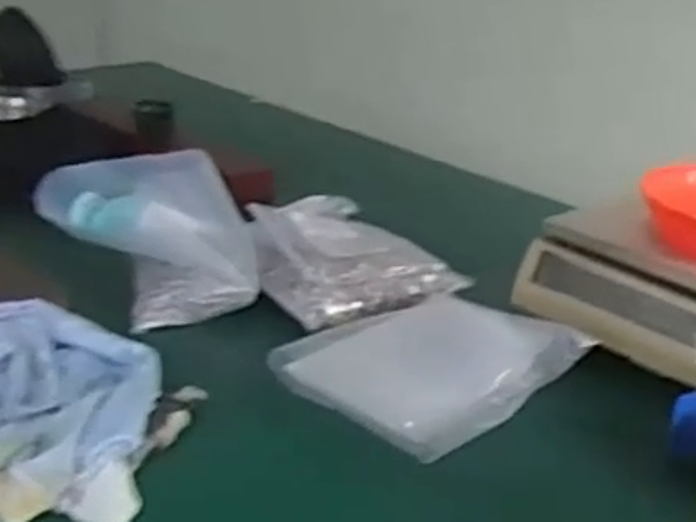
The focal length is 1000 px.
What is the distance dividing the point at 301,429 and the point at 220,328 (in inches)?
8.33

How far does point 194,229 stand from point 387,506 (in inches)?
13.40

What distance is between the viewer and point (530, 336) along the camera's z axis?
90.5 centimetres

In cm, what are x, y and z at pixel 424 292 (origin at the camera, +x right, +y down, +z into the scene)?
(8.0, 3.3, 102.9)

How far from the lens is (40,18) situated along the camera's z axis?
157.5 cm

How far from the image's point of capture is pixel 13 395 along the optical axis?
74.9 centimetres

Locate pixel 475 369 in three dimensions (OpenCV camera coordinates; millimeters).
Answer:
(115, 98, 892)

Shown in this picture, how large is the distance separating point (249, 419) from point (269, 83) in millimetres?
1276

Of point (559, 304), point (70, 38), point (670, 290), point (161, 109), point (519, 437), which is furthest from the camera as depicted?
point (70, 38)

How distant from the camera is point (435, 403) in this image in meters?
0.885

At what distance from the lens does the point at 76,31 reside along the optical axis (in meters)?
1.640

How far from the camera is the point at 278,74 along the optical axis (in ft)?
6.498

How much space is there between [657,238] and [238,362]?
0.401 meters

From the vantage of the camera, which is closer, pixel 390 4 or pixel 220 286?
pixel 220 286

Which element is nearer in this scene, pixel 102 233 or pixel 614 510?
pixel 614 510

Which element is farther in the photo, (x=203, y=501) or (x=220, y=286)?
(x=220, y=286)

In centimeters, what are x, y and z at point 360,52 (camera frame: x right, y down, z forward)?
(2.7, -39.6, 196.3)

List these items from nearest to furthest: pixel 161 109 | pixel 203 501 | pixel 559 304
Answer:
pixel 203 501, pixel 559 304, pixel 161 109

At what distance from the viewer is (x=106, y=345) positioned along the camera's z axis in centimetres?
82.3

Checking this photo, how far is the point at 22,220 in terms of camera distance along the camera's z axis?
3.584ft

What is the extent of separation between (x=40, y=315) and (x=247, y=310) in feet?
0.723

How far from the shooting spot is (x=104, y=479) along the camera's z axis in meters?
0.676

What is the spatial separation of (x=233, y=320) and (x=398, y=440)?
0.261 metres
